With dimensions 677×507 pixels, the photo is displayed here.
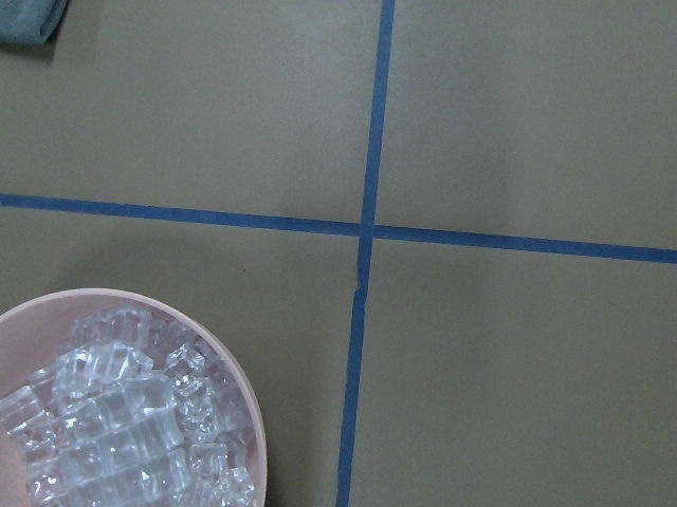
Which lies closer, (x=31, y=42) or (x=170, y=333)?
(x=170, y=333)

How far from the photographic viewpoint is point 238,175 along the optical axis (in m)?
0.379

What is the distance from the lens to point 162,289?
14.71 inches

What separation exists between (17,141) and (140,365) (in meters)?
0.224

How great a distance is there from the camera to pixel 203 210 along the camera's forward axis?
1.239ft

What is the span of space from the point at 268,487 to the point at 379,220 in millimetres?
213

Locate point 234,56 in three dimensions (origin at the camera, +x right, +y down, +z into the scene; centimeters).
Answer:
(-8.4, -15.5, 38.8)

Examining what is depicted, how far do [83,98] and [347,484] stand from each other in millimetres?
362

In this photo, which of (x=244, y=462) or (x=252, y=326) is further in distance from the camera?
(x=252, y=326)

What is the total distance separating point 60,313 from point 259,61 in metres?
0.234

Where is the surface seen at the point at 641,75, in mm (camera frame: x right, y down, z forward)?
(230, -135, 371)

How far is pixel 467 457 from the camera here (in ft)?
1.154

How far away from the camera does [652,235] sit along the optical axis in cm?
35.9

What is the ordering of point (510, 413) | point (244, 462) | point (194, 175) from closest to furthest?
point (244, 462) → point (510, 413) → point (194, 175)

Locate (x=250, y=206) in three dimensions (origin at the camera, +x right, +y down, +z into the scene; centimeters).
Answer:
(-6.9, -3.5, 37.6)

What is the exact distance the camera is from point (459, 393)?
356 millimetres

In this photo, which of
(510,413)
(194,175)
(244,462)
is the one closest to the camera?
(244,462)

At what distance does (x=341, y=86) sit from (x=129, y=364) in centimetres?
25.2

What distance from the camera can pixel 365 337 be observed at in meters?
0.363

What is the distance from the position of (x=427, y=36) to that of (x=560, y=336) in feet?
0.817

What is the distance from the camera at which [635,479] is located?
1.130 ft

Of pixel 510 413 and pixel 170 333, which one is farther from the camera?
pixel 510 413

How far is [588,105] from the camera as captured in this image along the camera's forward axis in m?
0.371
